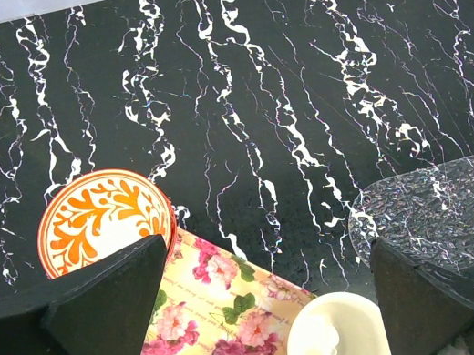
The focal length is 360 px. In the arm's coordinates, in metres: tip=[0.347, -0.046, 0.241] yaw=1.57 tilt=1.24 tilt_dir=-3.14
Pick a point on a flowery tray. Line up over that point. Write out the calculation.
Flowery tray: at (223, 309)
Going straight down, the gripper lands at: (264, 298)
Gap right in the picture: about -0.040 m
Gap up in the picture: about -0.011 m
Picture right, in the arm's axes = (cos(yaw), sin(yaw)) = (cos(1.57), sin(1.57)) = (0.001, 1.000)
Picture up, in the arm's axes = (-sin(yaw), cos(yaw)) = (-1.000, 0.001)
Move = gap right * picture right + gap up * picture up = -0.040 * (0.001, 1.000) + (-0.011) * (-1.000, 0.001) = (0.011, -0.040) m
Goal = tip + move = (0.347, -0.046) + (0.011, -0.040) = (0.358, -0.086) m
Length of the move = sqrt(0.011^2 + (-0.040)^2) = 0.041 m
Lined up already (within 0.02 m)? 0.041 >= 0.02, so no
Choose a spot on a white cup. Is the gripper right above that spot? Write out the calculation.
White cup: at (338, 350)
Going straight down, the gripper lands at: (264, 298)
Gap right in the picture: about 0.064 m
Gap up in the picture: about -0.047 m
Picture right, in the arm's axes = (cos(yaw), sin(yaw)) = (cos(1.57), sin(1.57)) = (0.001, 1.000)
Picture up, in the arm's axes = (-sin(yaw), cos(yaw)) = (-1.000, 0.001)
Move = gap right * picture right + gap up * picture up = 0.064 * (0.001, 1.000) + (-0.047) * (-1.000, 0.001) = (0.047, 0.064) m
Goal = tip + move = (0.347, -0.046) + (0.047, 0.064) = (0.394, 0.018) m
Length of the move = sqrt(0.047^2 + 0.064^2) = 0.079 m
Lined up (within 0.02 m)? 0.079 >= 0.02, so no
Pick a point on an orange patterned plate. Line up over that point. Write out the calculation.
Orange patterned plate: at (109, 208)
Going straight down, the gripper lands at: (264, 298)
Gap right in the picture: about -0.155 m
Gap up in the picture: about 0.080 m
Picture right, in the arm's axes = (cos(yaw), sin(yaw)) = (cos(1.57), sin(1.57)) = (0.001, 1.000)
Picture up, in the arm's axes = (-sin(yaw), cos(yaw)) = (-1.000, 0.001)
Move = gap right * picture right + gap up * picture up = -0.155 * (0.001, 1.000) + 0.080 * (-1.000, 0.001) = (-0.080, -0.155) m
Goal = tip + move = (0.347, -0.046) + (-0.080, -0.155) = (0.267, -0.201) m
Length of the move = sqrt((-0.080)^2 + (-0.155)^2) = 0.174 m
Lined up already (within 0.02 m)? 0.174 >= 0.02, so no
